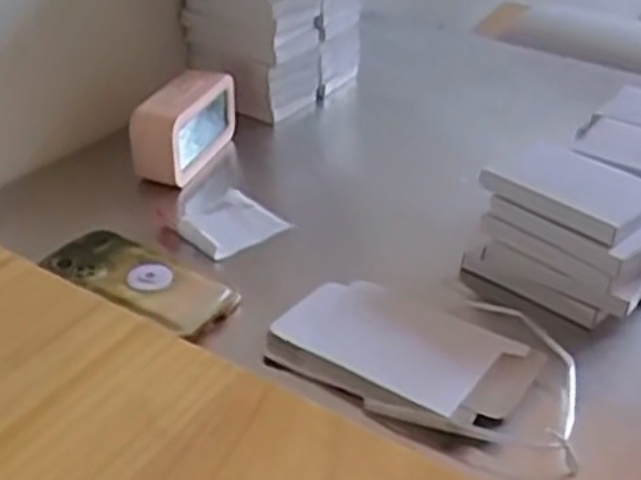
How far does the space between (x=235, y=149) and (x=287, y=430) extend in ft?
1.666

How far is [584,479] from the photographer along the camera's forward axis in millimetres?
782

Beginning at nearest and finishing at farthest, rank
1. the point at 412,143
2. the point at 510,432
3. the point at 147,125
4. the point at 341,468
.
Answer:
the point at 341,468 < the point at 510,432 < the point at 147,125 < the point at 412,143

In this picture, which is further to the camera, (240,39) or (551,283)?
(240,39)

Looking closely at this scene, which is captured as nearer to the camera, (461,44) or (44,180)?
(44,180)

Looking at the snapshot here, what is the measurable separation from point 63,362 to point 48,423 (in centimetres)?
4.9

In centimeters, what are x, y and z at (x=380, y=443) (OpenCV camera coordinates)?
(3.6, 12.2, 52.0)

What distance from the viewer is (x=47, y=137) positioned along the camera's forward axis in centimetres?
103.5

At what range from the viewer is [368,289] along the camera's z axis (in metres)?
0.709

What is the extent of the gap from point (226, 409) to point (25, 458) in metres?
0.120

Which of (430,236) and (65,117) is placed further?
(430,236)

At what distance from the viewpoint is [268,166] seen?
102.6cm

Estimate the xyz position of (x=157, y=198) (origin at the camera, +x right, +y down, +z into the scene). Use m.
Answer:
(-0.163, -0.042, 0.868)

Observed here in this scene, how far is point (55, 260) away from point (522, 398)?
15.52 inches

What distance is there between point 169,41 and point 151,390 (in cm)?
54.5

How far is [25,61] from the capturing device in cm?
99.2

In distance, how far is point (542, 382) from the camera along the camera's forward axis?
0.619 meters

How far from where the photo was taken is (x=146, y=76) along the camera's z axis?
100.1 cm

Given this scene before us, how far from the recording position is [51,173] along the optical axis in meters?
0.910

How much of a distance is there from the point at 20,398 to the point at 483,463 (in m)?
0.307

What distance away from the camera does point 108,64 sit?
3.237ft

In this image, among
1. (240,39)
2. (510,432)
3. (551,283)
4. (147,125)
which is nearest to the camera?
(510,432)

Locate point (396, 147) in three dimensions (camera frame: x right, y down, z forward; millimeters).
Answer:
(102, -125, 1170)
